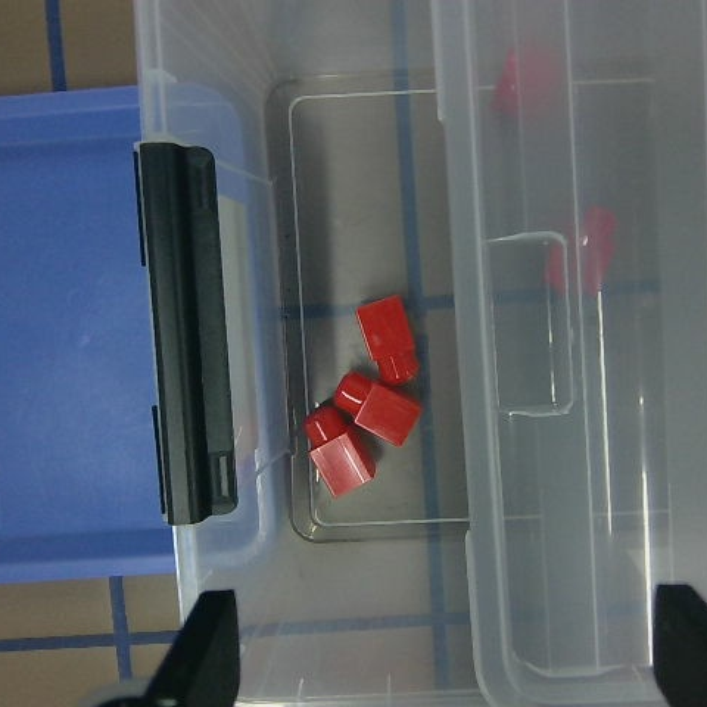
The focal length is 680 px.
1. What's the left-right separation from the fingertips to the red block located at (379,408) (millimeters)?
19 mm to the left, more or less.
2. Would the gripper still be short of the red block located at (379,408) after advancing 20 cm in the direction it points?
Yes.
